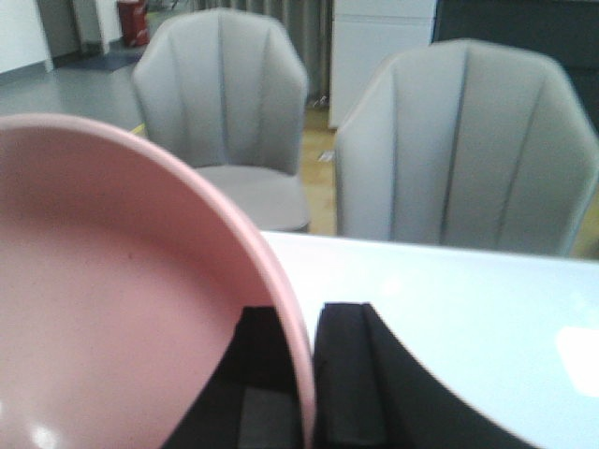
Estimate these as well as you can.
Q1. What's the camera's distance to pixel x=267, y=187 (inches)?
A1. 54.9

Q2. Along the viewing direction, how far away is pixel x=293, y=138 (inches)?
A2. 54.4

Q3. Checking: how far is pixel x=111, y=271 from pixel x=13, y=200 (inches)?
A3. 1.4

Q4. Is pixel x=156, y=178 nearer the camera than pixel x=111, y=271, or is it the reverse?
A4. pixel x=156, y=178

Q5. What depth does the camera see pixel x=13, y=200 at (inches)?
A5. 5.4

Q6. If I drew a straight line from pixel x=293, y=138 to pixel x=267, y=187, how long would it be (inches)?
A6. 6.5

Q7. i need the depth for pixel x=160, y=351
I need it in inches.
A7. 5.9

